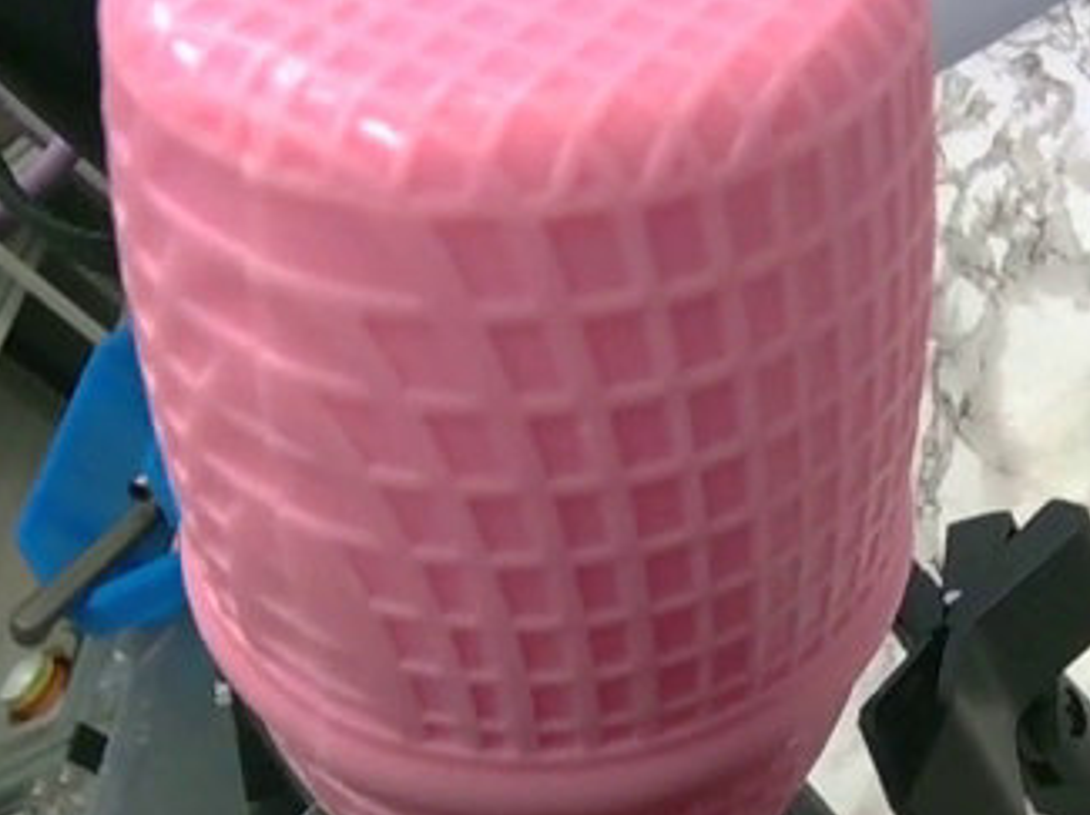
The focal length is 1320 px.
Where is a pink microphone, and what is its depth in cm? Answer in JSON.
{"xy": [521, 92], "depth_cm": 5.0}
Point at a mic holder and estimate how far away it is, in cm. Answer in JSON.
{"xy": [984, 736], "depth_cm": 24.2}
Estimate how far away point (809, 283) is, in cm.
5.7
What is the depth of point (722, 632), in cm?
6.8
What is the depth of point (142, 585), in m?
0.925
